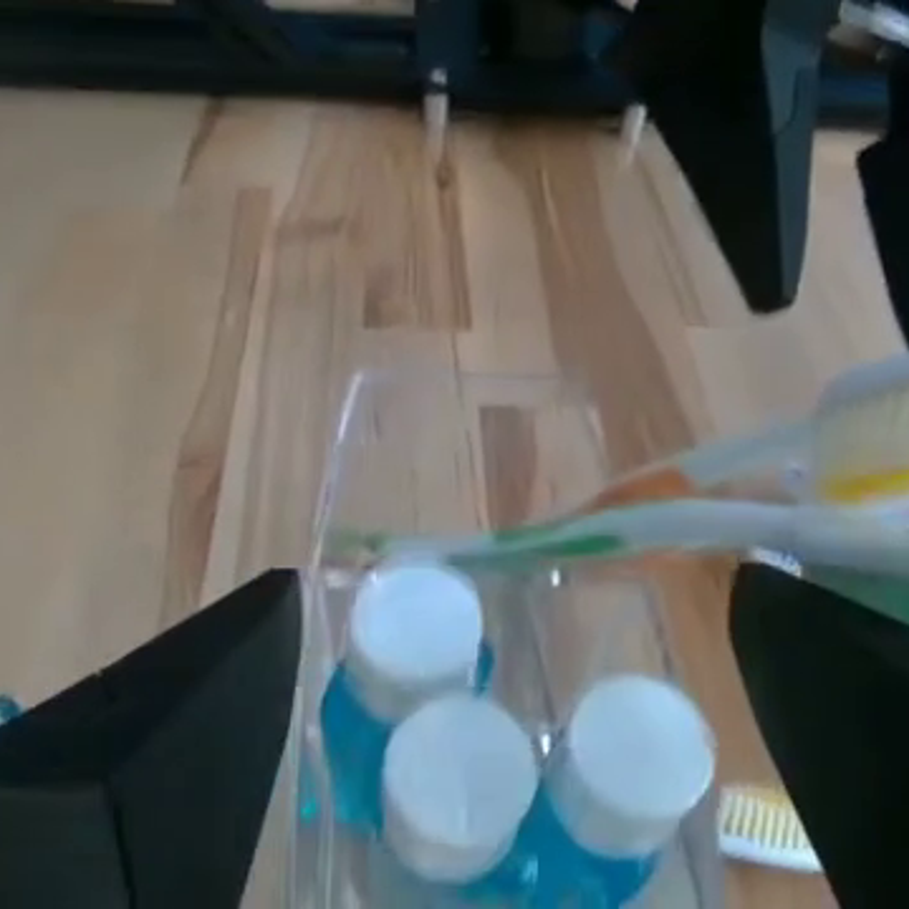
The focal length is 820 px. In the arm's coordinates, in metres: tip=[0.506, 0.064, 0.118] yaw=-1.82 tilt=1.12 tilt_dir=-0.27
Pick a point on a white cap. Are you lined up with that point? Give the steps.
White cap: at (463, 768)
Where the gripper would land if lowered straight down: (480, 878)
Gap right in the picture ≈ -0.008 m
Gap up in the picture ≈ -0.013 m (as if seen from straight overhead; perspective puts the point's pixel above the landing spot)
Picture right, in the arm's axes = (cos(yaw), sin(yaw)) = (cos(-1.82), sin(-1.82)) = (-0.247, -0.969)
Picture up, in the arm's axes = (-sin(yaw), cos(yaw)) = (0.969, -0.247)
Move = gap right * picture right + gap up * picture up = -0.008 * (-0.247, -0.969) + (-0.013) * (0.969, -0.247) = (-0.011, 0.011) m
Target = tip + move = (0.506, 0.064) + (-0.011, 0.011) = (0.495, 0.075) m
Length of the move = sqrt((-0.011)^2 + 0.011^2) = 0.016 m
Lined up (within 0.02 m)? 0.016 < 0.02, so yes
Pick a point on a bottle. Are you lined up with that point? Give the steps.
Bottle: at (412, 657)
Where the gripper would land if lowered straight down: (480, 878)
Gap right in the picture ≈ -0.015 m
Gap up in the picture ≈ 0.003 m
Picture right, in the arm's axes = (cos(yaw), sin(yaw)) = (cos(-1.82), sin(-1.82)) = (-0.247, -0.969)
Picture up, in the arm's axes = (-sin(yaw), cos(yaw)) = (0.969, -0.247)
Move = gap right * picture right + gap up * picture up = -0.015 * (-0.247, -0.969) + 0.003 * (0.969, -0.247) = (0.007, 0.014) m
Target = tip + move = (0.506, 0.064) + (0.007, 0.014) = (0.513, 0.078) m
Length of the move = sqrt(0.007^2 + 0.014^2) = 0.016 m
Lined up (within 0.02 m)? 0.016 < 0.02, so yes
